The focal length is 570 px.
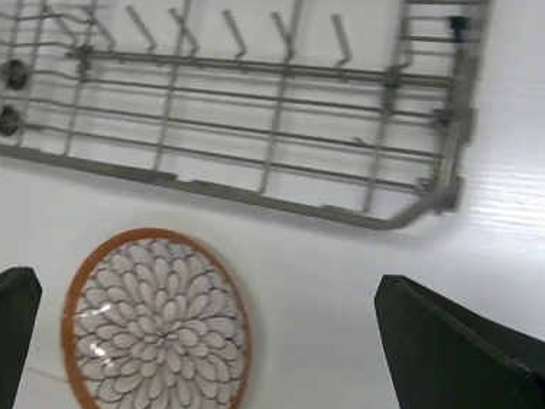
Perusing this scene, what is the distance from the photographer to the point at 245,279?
0.514m

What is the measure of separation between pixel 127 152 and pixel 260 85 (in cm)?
15.3

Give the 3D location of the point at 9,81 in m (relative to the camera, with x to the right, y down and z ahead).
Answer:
(-0.292, -0.137, 0.601)

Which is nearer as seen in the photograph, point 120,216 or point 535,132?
point 535,132

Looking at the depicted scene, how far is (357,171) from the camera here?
481 millimetres

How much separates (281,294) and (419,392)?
0.383m

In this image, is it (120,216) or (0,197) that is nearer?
(120,216)

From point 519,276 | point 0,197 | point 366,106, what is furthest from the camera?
point 0,197

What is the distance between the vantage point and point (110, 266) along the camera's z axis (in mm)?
552

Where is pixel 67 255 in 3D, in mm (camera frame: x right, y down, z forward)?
(-218, 54, 585)

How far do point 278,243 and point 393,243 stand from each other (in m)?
0.098

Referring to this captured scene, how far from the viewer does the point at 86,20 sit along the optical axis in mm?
562

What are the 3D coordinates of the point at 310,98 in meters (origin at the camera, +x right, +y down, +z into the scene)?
(0.031, -0.091, 0.493)

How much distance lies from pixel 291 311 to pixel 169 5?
314mm

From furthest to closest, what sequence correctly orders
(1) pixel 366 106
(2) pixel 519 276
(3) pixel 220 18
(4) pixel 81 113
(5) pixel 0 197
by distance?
(5) pixel 0 197, (4) pixel 81 113, (3) pixel 220 18, (1) pixel 366 106, (2) pixel 519 276

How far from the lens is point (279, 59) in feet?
1.657

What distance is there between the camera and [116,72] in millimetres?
561

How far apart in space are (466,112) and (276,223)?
177mm

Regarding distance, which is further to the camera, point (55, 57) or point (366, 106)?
point (55, 57)

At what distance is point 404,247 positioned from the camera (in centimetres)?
46.8

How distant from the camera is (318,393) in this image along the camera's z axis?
48.6cm

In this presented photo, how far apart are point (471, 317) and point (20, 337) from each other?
0.101 meters

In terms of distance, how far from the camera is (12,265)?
61.3 cm
